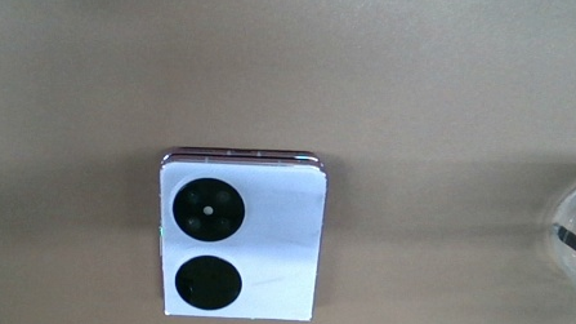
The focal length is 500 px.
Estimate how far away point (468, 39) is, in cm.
20.5
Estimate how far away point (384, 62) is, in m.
0.21
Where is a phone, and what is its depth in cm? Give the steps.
Location: (241, 211)
Edge pixels: (160, 229), (319, 236)
Span in pixels = sqrt((319 - 160)^2 + (236 - 229)^2) = 159 px
Actual span: about 7.4 cm
Depth = focal length * actual span / span in pixels = 500 * 7.4 / 159 = 23.3 cm
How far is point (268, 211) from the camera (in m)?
0.23
